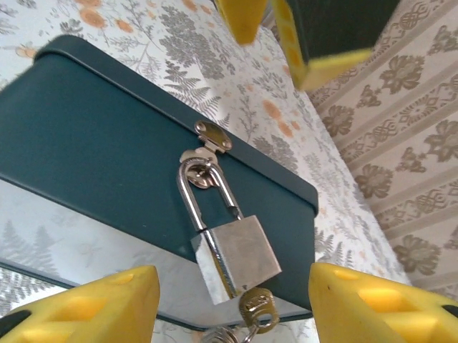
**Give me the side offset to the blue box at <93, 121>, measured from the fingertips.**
0.058 m left.

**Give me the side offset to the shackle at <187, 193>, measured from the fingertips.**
0.019 m left.

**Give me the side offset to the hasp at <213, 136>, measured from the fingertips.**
0.010 m left.

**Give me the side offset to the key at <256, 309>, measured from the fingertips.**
0.009 m right.

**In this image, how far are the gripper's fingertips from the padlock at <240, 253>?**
About 0.015 m.

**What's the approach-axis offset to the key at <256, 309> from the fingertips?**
About 0.010 m.

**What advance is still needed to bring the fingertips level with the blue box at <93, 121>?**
About 0.044 m.

